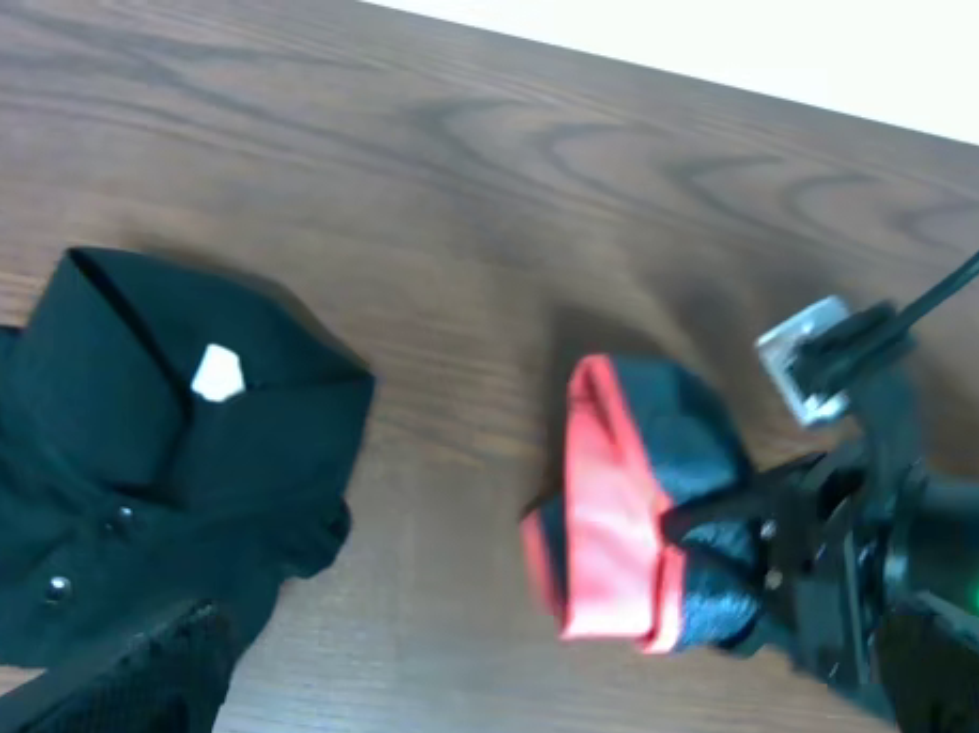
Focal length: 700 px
### Does the white tag at (216, 372) lie on the left-hand or right-hand side of the gripper?
a) left b) right
a)

### What is the current distance between the fingertips and the small black folded garment at (129, 451)?
a) 33.1cm b) 49.6cm c) 22.0cm
a)

### How far past the fingertips, in the pointing direction, is the white tag at (216, 372)?
a) 5.2cm b) 28.1cm c) 16.0cm d) 9.2cm
b)

